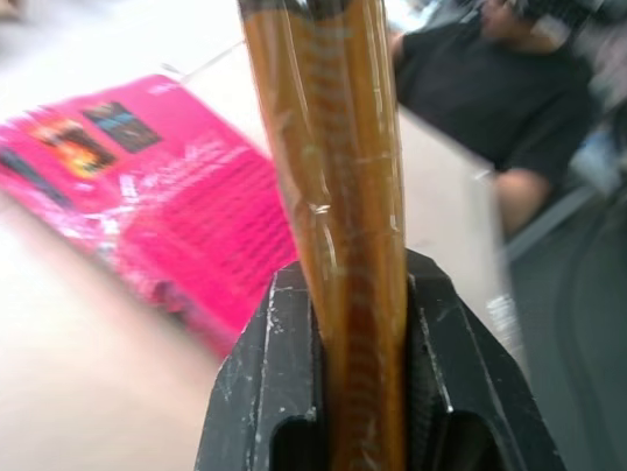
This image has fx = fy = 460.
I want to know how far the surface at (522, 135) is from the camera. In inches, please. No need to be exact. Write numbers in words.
thirty-four inches
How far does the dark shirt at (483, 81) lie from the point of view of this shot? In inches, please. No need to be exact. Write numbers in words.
thirty-five inches
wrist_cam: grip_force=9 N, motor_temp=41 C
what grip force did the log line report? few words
9 N
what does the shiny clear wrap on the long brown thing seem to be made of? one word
plastic
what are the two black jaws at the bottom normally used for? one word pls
gripping
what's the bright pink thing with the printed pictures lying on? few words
a pale tabletop
